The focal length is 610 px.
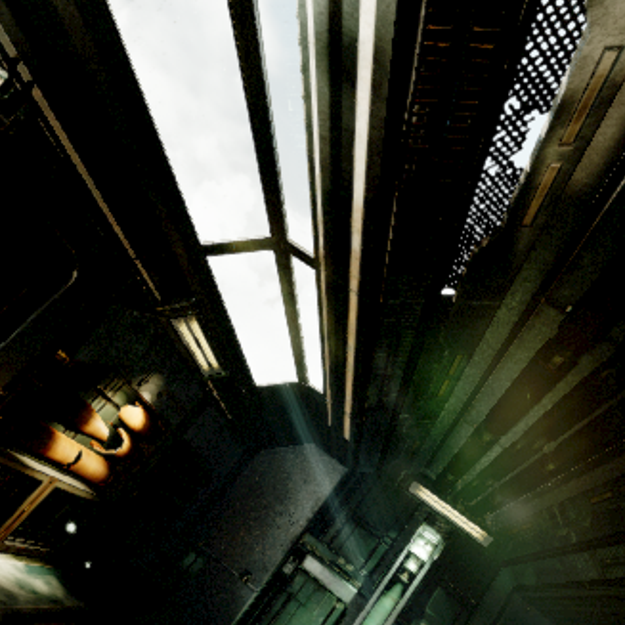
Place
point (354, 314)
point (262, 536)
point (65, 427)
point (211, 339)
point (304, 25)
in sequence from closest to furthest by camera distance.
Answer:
point (304, 25)
point (354, 314)
point (65, 427)
point (211, 339)
point (262, 536)

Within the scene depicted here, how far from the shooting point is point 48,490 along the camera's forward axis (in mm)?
6283

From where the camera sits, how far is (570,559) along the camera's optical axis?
293 inches

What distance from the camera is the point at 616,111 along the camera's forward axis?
9.78 ft

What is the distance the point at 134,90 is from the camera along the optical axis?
12.0ft

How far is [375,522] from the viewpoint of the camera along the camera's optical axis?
1093cm

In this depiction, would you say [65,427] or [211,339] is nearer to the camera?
[65,427]

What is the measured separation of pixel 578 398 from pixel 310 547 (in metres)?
6.96

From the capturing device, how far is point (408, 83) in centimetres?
292

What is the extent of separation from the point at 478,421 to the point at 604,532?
6.58 feet

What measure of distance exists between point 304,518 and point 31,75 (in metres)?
9.15

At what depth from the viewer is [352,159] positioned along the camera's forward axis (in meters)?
3.61

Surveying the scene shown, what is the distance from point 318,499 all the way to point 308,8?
9.55 metres

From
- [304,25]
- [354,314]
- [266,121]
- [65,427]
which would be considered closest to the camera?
[304,25]

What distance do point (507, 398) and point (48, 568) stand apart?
536cm

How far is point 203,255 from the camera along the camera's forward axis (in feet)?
17.3

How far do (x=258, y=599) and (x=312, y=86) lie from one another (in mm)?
9516

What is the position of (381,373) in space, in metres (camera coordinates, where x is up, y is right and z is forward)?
(-0.68, 0.76, 6.49)

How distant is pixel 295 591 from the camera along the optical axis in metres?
10.5

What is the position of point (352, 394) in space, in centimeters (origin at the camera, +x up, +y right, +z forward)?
(-103, 51, 734)

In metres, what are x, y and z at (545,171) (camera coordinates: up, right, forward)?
(0.78, 1.33, 3.43)

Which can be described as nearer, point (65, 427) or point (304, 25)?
point (304, 25)
